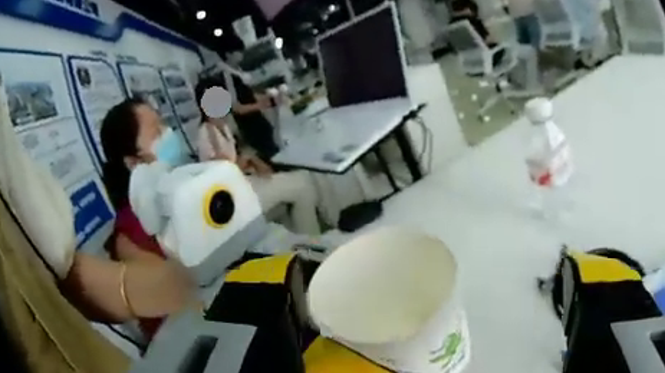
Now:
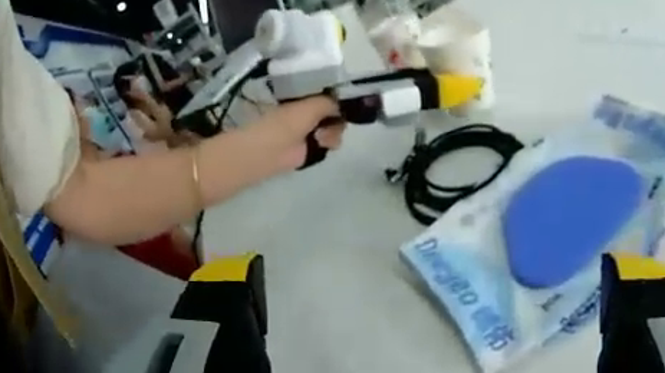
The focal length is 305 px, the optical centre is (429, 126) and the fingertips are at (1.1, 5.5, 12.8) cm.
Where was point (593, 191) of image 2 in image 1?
out of view
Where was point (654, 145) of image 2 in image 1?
out of view
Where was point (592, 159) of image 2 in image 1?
out of view
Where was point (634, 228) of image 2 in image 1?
out of view
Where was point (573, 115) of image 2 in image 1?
out of view
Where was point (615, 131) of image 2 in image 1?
out of view
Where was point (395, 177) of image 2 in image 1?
[546, 285]
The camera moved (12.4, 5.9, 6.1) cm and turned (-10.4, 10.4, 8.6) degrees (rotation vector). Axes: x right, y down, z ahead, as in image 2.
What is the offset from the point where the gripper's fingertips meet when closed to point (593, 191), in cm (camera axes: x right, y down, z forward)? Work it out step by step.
Match in image 1: out of view, so can't triangulate
Depth ≈ 17.8 cm
Right of the camera ≈ 10.9 cm
Down from the camera ≈ 4.3 cm
Offset = (right, down, depth) - fingertips = (10.9, 4.3, 17.8) - (1.1, 5.5, 12.8) = (9.8, -1.2, 5.0) cm
Would the fingertips close on that exact spot? no
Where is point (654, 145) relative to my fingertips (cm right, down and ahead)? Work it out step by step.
Match in image 1: out of view, so can't triangulate
Depth ≈ 17.8 cm
Right of the camera ≈ 16.3 cm
Down from the camera ≈ 1.4 cm
Offset = (right, down, depth) - fingertips = (16.3, 1.4, 17.8) - (1.1, 5.5, 12.8) = (15.2, -4.1, 5.0) cm
Would the fingertips close on that exact spot? no
